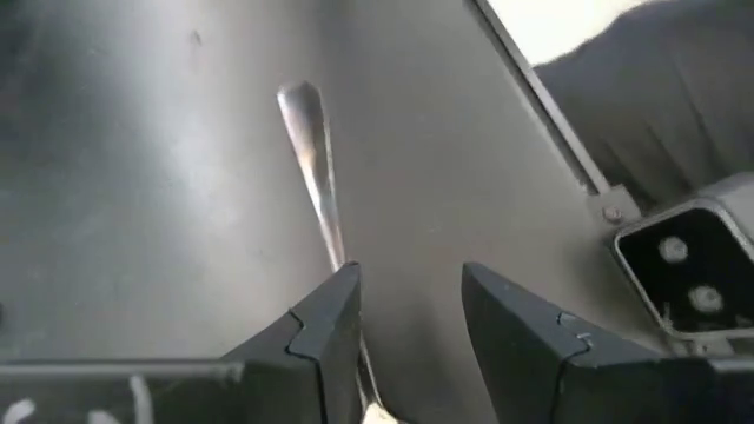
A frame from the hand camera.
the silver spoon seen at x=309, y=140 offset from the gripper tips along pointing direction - 2.4 inches
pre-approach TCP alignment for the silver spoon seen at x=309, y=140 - 1.5 inches to the left / 1.2 inches up
